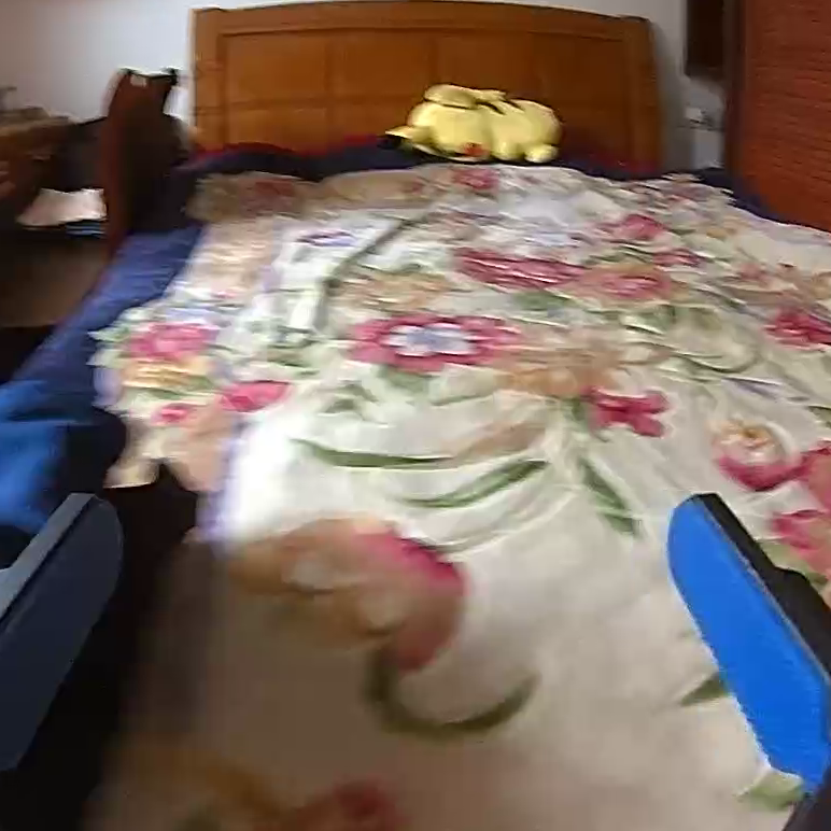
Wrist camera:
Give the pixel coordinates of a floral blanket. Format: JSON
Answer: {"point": [517, 371]}
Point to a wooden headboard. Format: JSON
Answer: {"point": [420, 69]}
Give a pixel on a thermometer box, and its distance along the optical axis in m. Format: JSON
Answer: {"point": null, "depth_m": null}
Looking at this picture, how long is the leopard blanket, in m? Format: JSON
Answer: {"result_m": null}
